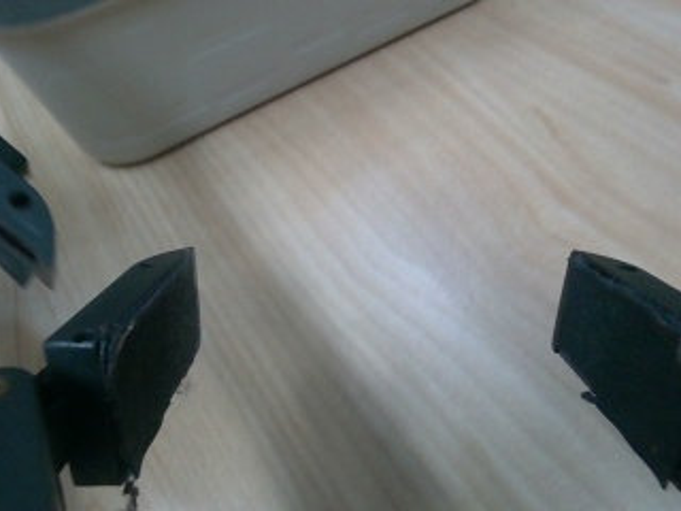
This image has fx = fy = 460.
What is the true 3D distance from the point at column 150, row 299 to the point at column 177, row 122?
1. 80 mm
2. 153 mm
2. 153 mm
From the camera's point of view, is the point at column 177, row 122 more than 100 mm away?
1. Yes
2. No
1. Yes
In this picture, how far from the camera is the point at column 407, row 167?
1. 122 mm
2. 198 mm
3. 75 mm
2. 198 mm
